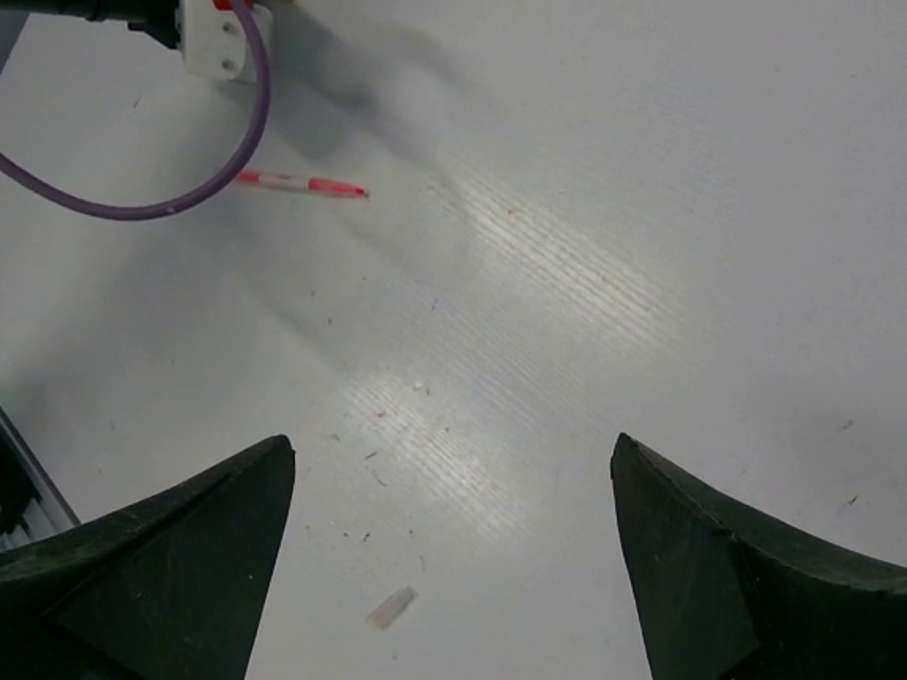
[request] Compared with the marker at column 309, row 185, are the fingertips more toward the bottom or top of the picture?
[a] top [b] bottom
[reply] [b]
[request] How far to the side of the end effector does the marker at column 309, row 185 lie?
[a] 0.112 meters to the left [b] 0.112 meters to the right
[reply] [a]
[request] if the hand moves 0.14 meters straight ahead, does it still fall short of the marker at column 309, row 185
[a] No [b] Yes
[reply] [b]
